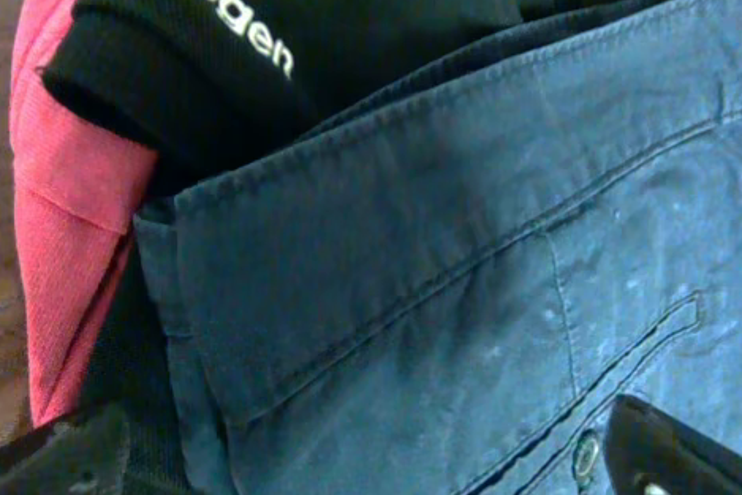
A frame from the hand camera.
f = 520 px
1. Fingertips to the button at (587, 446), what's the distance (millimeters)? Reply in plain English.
Measured from the fingertips, the button at (587, 446) is 95 mm away.
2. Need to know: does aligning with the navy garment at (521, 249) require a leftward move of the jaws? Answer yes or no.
No.
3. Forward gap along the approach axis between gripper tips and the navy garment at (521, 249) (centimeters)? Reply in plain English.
Moving straight along its axis, the tool tip reaches the level of the navy garment at (521, 249) after 5.2 cm.
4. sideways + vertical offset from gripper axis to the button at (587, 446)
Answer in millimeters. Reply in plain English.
The alignment correction needed for the button at (587, 446) in the gripper frame is 68 mm right and 49 mm down.
